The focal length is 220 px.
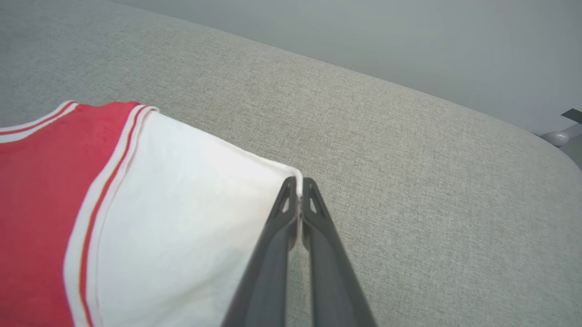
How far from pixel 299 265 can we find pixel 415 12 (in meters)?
0.391

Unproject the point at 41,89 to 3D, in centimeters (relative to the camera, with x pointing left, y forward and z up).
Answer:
(24.0, 20.2, 7.1)

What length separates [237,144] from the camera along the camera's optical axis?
0.194 m

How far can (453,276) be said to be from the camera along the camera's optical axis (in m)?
0.166

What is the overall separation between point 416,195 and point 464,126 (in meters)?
0.118

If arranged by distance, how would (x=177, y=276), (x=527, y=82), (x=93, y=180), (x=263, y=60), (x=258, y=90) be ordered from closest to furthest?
(x=177, y=276) < (x=93, y=180) < (x=258, y=90) < (x=263, y=60) < (x=527, y=82)

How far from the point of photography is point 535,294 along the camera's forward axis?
0.550 feet

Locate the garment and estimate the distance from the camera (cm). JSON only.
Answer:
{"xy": [137, 213], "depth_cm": 15.8}

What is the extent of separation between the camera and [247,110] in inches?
8.36

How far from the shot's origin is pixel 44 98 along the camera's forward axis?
0.198 m

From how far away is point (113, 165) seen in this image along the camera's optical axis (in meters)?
0.169

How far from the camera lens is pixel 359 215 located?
0.177 meters

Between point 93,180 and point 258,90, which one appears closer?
point 93,180

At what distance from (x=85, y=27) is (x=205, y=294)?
327 mm

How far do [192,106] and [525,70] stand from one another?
19.12 inches

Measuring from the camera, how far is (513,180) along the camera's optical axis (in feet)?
0.688

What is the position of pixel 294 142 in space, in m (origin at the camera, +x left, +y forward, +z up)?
(-0.004, 0.201, 0.018)

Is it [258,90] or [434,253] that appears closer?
[434,253]
